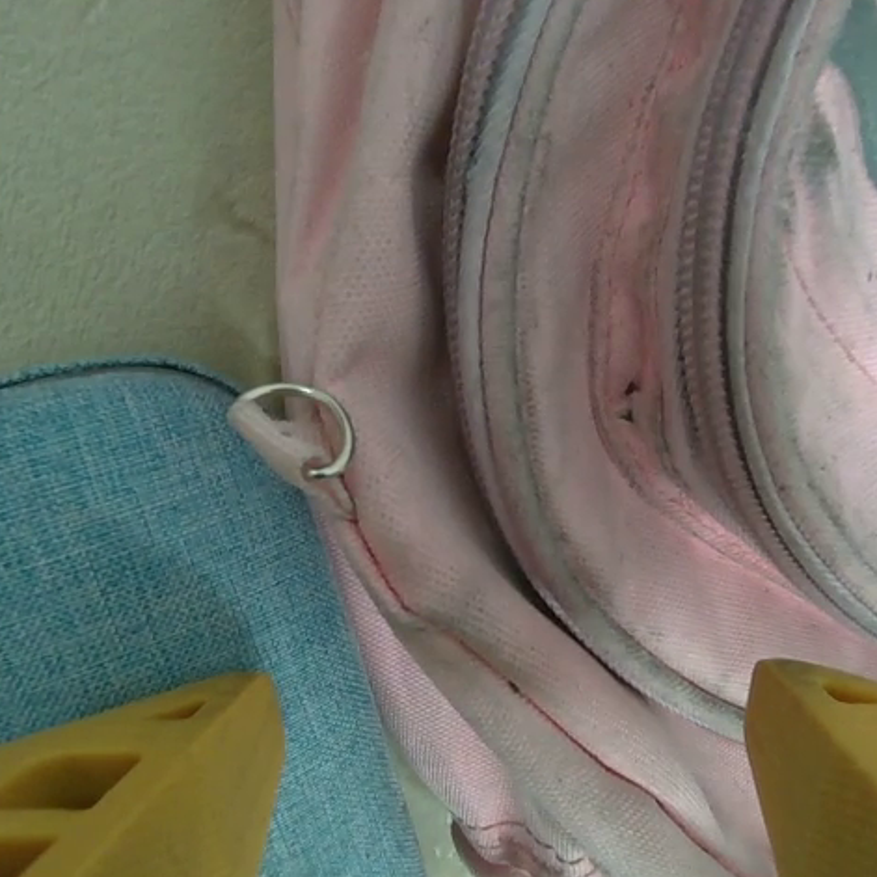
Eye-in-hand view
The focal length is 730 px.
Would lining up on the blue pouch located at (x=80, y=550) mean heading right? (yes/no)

No

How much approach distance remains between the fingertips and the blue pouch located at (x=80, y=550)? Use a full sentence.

Counting only the direction the gripper points, the blue pouch located at (x=80, y=550) is ahead of the jaw tips by 7 mm.

